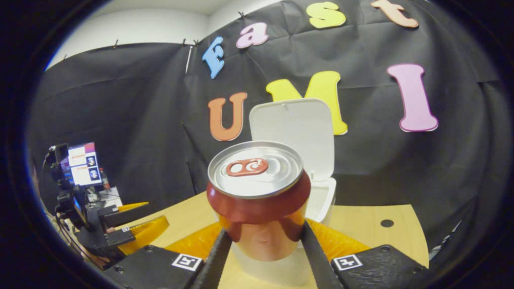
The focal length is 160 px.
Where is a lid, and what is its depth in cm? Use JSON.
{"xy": [257, 166], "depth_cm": 8.8}
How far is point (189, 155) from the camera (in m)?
1.061
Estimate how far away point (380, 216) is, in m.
0.459
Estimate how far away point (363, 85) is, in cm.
49.2
